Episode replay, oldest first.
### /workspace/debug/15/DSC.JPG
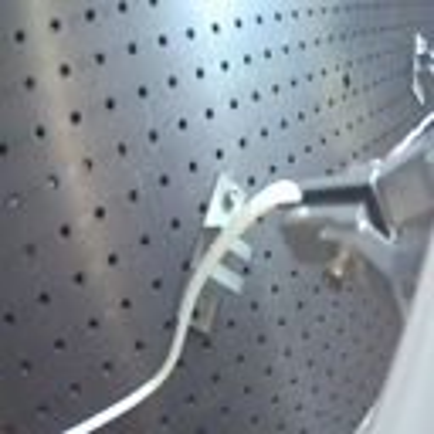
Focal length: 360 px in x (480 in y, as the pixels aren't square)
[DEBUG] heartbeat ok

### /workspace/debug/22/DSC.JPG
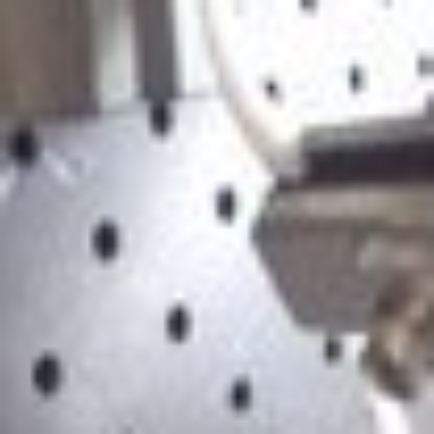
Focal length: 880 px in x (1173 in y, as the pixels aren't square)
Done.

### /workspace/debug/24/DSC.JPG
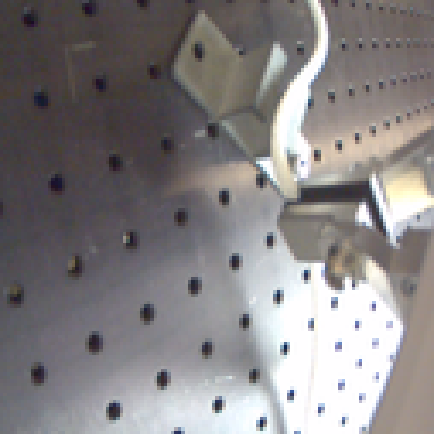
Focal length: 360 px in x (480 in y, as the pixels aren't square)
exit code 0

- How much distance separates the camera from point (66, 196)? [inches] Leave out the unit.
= 5.0
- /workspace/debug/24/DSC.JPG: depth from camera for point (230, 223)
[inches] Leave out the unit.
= 6.8
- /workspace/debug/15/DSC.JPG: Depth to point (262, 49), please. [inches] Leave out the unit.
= 11.7
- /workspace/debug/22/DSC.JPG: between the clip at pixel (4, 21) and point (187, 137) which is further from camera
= point (187, 137)
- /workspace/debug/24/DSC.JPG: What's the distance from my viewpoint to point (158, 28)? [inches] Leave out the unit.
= 5.8
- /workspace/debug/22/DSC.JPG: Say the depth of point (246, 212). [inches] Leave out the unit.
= 8.1
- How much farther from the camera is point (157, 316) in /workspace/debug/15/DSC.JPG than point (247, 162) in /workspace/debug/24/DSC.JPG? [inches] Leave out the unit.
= 2.5
